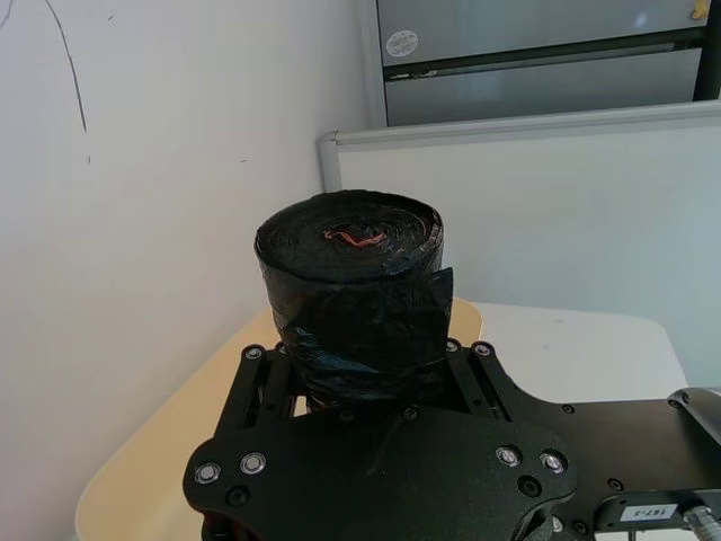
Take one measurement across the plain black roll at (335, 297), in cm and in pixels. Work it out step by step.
Actual span ~ 5.1 cm
Endpoints: (269, 300), (451, 293)
Span in the image = sqrt((451 - 269)**2 + (300 - 293)**2) = 182 px
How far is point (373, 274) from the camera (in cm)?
11.0
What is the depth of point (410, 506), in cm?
9.6
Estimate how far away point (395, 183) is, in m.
0.740
